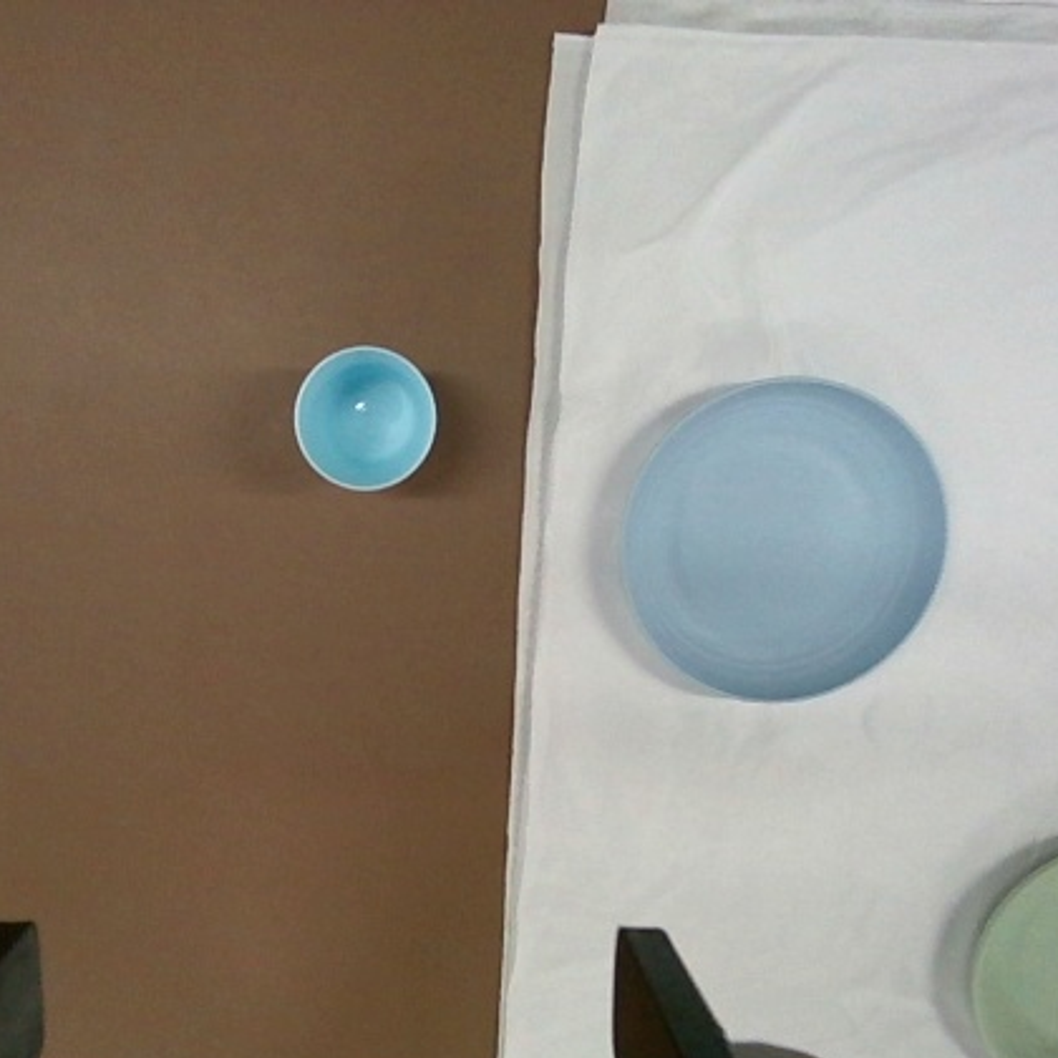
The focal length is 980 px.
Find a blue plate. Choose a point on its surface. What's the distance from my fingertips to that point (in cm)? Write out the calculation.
Where the fingertips would meet: pixel (327, 984), depth ~ 16.4 cm
Blue plate: pixel (787, 515), depth ~ 60.2 cm
Ahead = object depth - fingertip depth = 60.2 - 16.4 = 43.8 cm
Right of the fingertips ~ 25.7 cm
Down from the fingertips ~ -12.4 cm
Total distance = sqrt(ahead**2 + right**2 + down**2) = sqrt(43.8**2 + 25.7**2 + (-12.4)**2) = 52.3 cm
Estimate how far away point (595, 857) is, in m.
0.650
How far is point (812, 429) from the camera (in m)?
0.592
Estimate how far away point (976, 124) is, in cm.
56.4
